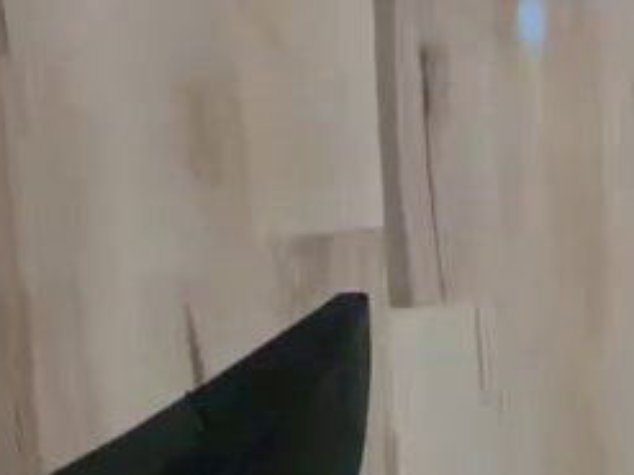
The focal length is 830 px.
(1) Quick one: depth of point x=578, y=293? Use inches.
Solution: 12.6 inches
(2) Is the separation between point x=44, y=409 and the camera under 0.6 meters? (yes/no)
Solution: Yes
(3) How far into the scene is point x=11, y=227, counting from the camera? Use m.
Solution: 0.286 meters
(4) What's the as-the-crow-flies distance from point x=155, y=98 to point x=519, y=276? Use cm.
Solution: 14.7 centimeters
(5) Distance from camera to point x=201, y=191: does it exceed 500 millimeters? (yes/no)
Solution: No
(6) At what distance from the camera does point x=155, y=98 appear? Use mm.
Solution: 284 millimeters
